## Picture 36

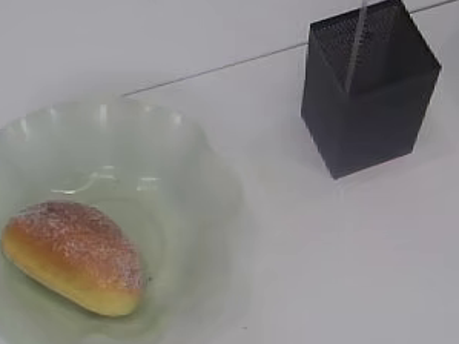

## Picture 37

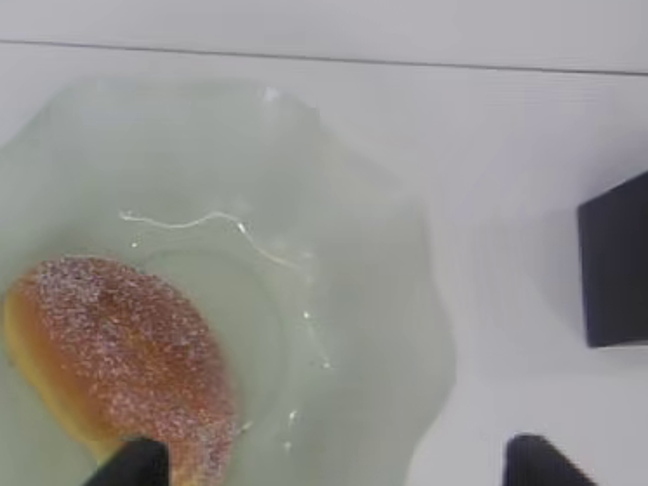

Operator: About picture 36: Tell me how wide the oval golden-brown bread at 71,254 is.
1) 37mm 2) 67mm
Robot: 2) 67mm
